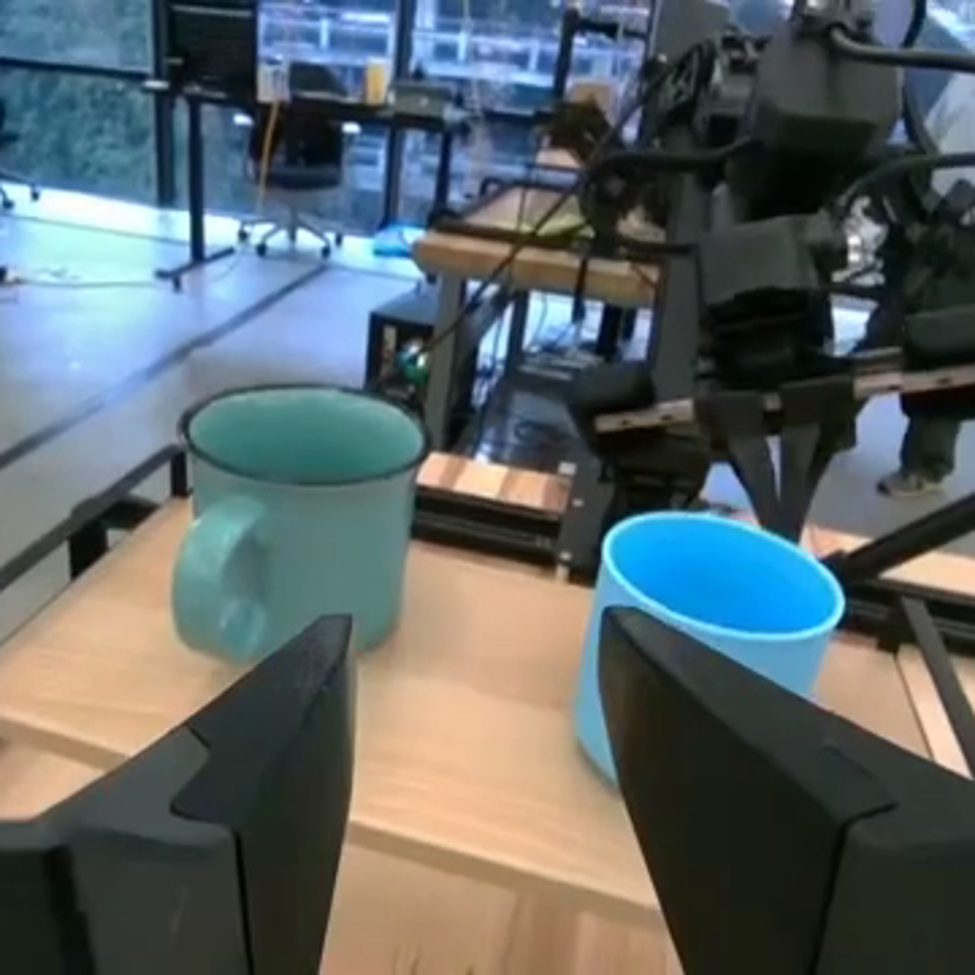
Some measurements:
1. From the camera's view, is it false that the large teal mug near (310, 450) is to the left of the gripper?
no
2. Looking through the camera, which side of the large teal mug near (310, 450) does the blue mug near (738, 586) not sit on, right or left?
left
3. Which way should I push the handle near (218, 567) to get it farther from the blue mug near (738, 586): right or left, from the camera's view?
left
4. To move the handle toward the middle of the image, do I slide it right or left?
right
